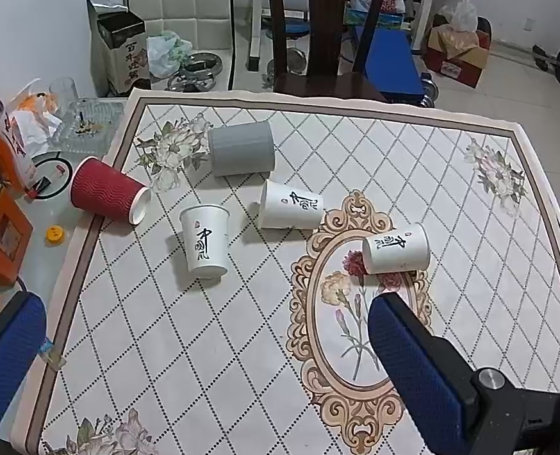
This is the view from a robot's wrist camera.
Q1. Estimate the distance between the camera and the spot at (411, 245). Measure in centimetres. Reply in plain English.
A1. From where the picture was taken, the spot at (411, 245) is about 51.0 centimetres away.

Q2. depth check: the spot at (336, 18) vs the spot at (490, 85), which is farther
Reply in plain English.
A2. Measured from the camera, the farther of the spot at (336, 18) and the spot at (490, 85) is the spot at (490, 85).

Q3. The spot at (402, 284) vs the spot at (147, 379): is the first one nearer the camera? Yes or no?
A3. No

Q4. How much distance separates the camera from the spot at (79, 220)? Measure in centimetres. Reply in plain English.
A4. Seen from the camera, the spot at (79, 220) lies at a depth of 55.0 centimetres.

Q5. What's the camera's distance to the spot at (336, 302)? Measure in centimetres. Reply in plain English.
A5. The camera is separated from the spot at (336, 302) by 52.3 centimetres.

